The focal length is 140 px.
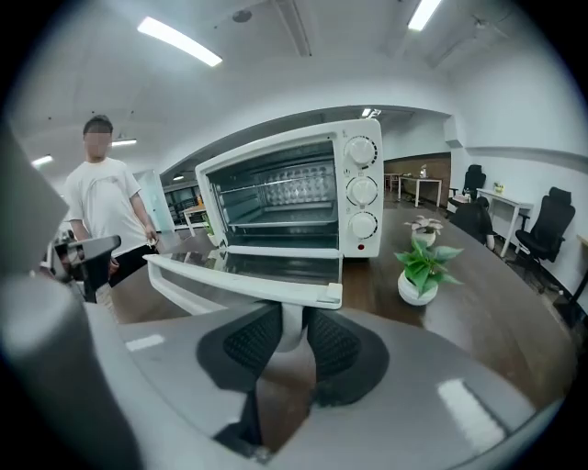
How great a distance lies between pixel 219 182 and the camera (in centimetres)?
33.7

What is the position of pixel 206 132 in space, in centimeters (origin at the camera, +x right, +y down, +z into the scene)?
(-206.4, -226.3, 238.5)

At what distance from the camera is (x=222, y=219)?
362 millimetres

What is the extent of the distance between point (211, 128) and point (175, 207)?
14.443 feet

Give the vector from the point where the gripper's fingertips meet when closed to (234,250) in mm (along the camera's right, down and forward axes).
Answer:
(-161, -6, 243)

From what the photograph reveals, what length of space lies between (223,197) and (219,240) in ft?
0.408

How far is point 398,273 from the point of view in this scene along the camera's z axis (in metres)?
0.225

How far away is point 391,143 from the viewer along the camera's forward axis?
11.918 feet

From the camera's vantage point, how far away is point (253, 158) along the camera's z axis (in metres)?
0.258

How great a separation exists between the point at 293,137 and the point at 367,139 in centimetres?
12.1

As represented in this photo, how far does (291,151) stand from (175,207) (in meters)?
7.044

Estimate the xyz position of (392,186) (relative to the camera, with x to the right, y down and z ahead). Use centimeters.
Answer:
(357.9, -171.9, 446.2)

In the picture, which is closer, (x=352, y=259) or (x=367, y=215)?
(x=367, y=215)

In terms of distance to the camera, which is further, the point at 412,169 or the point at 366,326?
the point at 412,169

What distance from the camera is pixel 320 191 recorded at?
474mm

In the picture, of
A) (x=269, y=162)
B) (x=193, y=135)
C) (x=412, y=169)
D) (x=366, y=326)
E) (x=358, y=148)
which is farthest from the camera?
(x=412, y=169)

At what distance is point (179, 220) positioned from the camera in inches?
193.28

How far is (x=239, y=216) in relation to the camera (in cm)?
42.1

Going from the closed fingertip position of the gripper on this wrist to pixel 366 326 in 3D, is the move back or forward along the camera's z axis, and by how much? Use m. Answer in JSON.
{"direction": "back", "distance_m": 0.042}

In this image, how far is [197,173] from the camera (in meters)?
0.292

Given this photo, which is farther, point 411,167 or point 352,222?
point 411,167

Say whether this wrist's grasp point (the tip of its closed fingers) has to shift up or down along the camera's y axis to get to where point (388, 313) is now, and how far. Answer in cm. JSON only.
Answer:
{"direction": "down", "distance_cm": 6.3}

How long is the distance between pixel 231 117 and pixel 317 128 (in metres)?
3.248

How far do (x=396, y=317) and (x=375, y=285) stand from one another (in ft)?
0.225

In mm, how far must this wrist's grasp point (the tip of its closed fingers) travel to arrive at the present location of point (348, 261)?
227

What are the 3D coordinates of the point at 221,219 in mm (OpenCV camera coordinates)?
(-212, -35, 359)

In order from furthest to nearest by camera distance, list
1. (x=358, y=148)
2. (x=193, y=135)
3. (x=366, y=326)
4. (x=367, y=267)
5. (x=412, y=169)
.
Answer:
1. (x=412, y=169)
2. (x=193, y=135)
3. (x=367, y=267)
4. (x=358, y=148)
5. (x=366, y=326)
